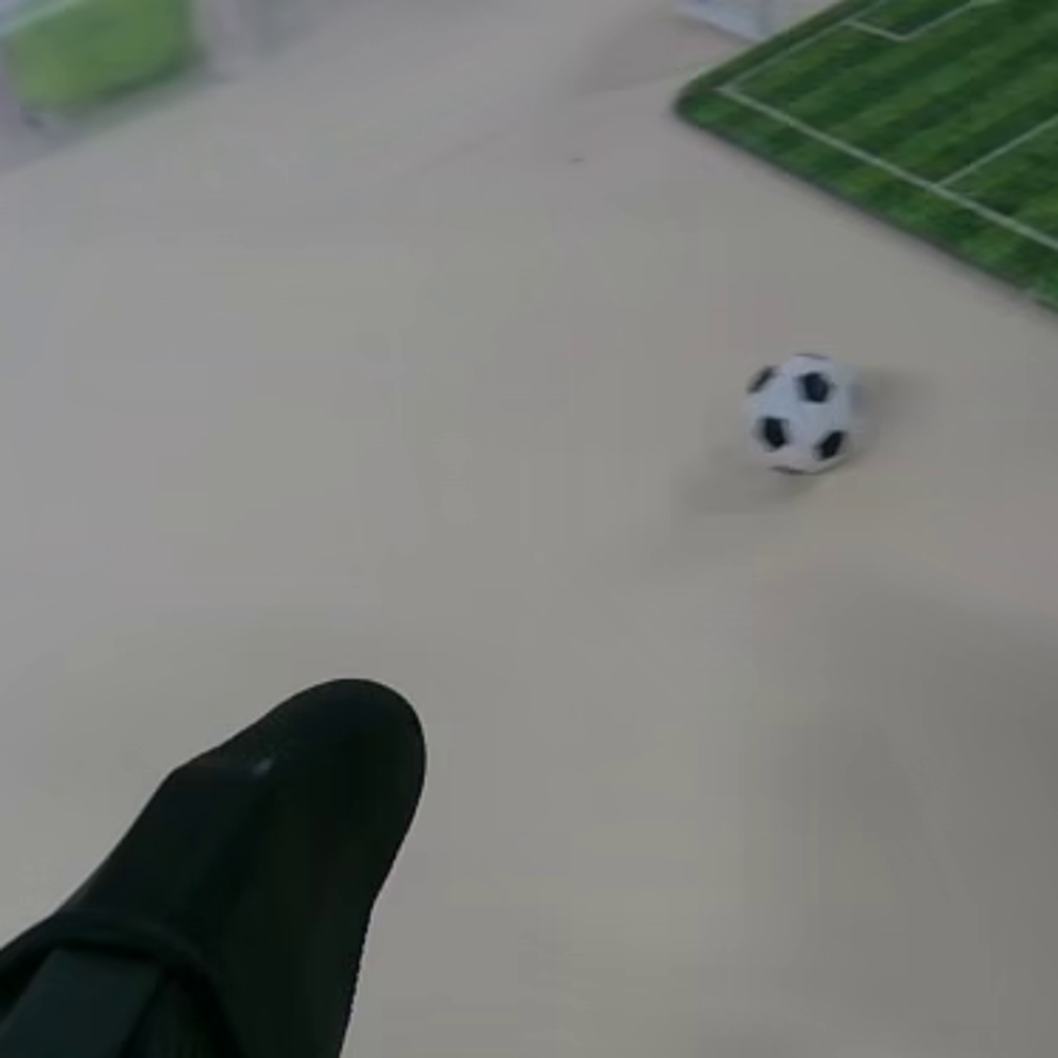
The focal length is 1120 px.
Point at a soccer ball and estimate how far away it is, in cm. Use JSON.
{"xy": [796, 414], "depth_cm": 22.3}
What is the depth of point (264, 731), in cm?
8.3
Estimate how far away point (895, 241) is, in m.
0.27
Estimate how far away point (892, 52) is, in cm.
34.1
